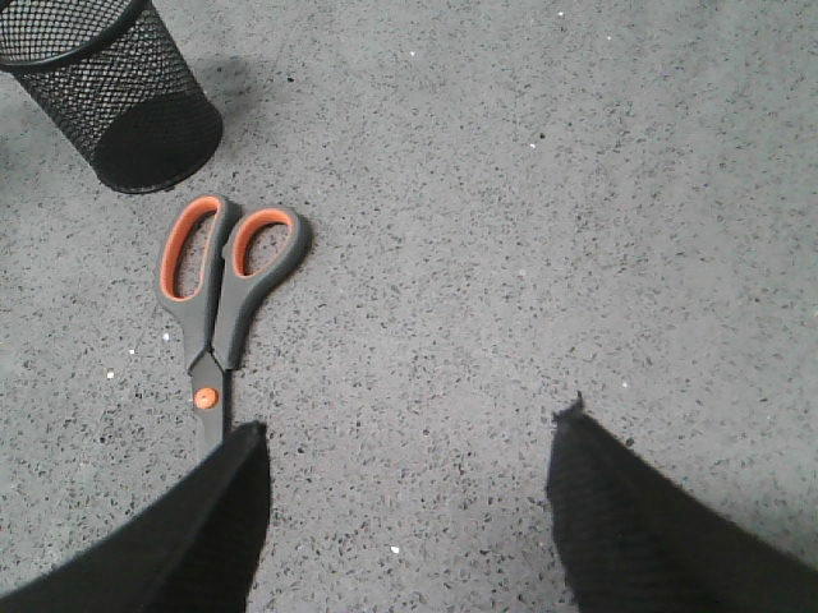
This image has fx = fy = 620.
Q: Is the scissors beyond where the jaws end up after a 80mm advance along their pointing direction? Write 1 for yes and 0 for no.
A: 1
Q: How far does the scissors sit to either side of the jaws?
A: 97mm left
